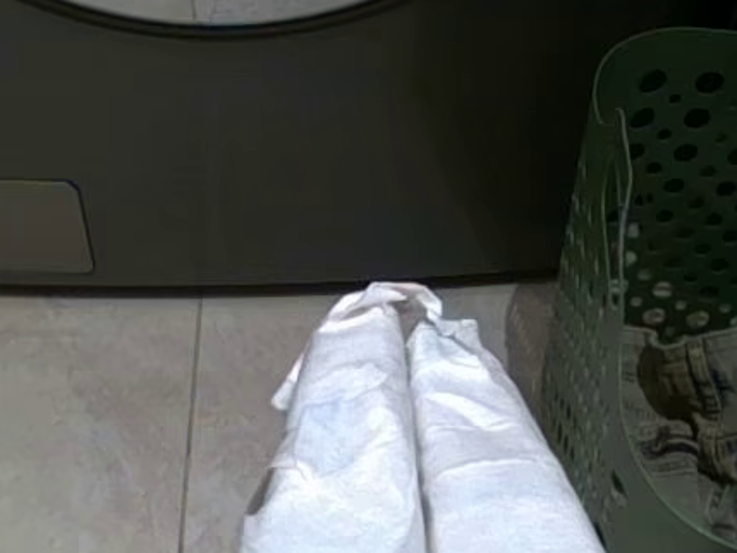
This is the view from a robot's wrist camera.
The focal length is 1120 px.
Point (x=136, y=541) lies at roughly 81.3 centimeters from the camera.
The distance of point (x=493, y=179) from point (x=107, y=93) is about 30.6 centimeters.
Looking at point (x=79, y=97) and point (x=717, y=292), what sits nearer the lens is point (x=79, y=97).
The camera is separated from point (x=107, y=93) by 78.4 centimeters.
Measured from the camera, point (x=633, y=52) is 74.6 centimeters away.
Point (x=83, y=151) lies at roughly 82.3 centimeters from the camera.
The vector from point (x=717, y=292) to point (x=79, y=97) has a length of 51.5 centimeters.
